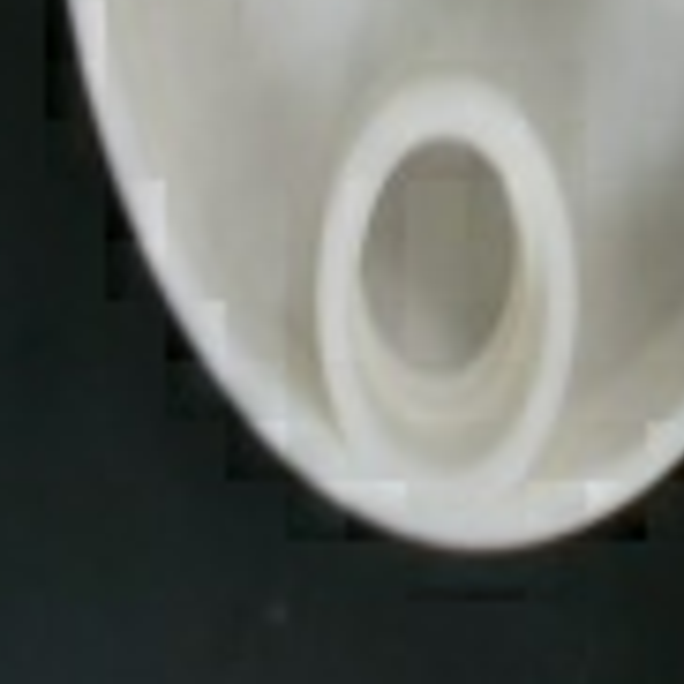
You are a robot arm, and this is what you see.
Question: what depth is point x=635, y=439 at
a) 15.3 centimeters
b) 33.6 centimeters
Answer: a

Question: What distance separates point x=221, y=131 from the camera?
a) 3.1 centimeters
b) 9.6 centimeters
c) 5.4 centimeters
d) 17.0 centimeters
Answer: d

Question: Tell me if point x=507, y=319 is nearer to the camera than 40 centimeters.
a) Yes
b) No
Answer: a

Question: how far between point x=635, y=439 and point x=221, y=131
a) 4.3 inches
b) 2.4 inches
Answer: b

